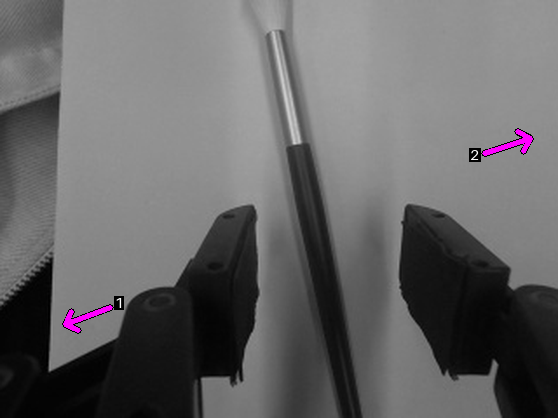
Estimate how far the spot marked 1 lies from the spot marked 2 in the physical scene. The distance from the spot marked 2 to the spot marked 1 is 165 millimeters.
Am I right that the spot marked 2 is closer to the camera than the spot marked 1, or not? yes
